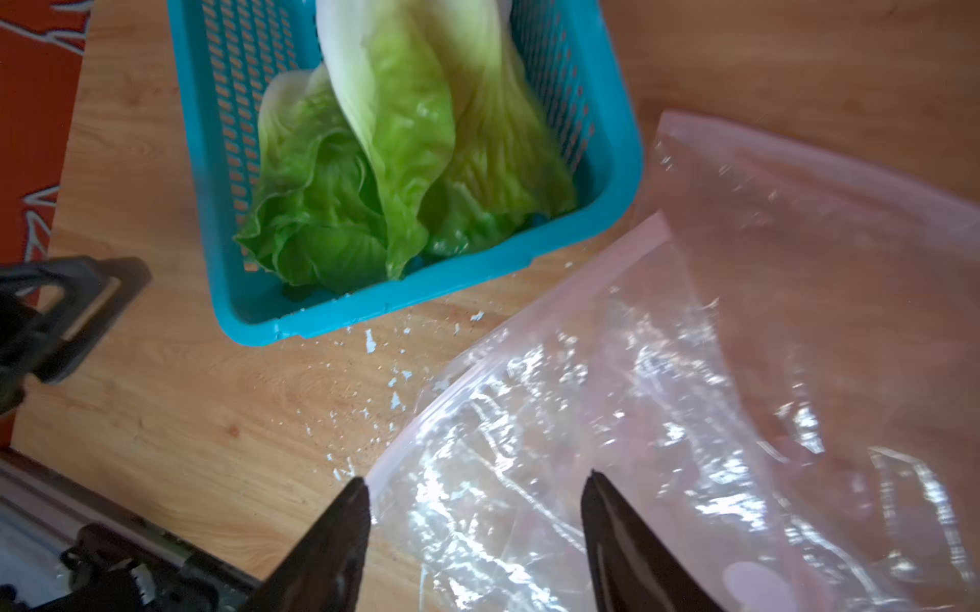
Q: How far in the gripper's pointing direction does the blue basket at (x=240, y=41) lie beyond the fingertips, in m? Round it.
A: 0.28 metres.
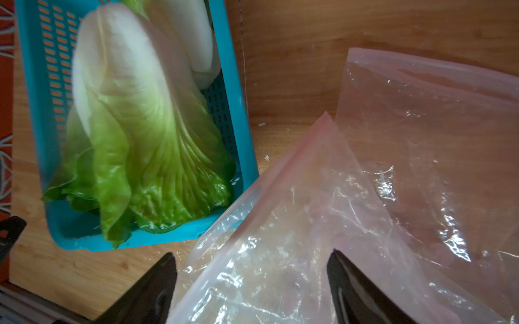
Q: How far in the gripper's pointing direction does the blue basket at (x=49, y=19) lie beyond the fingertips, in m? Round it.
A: 0.20 metres.
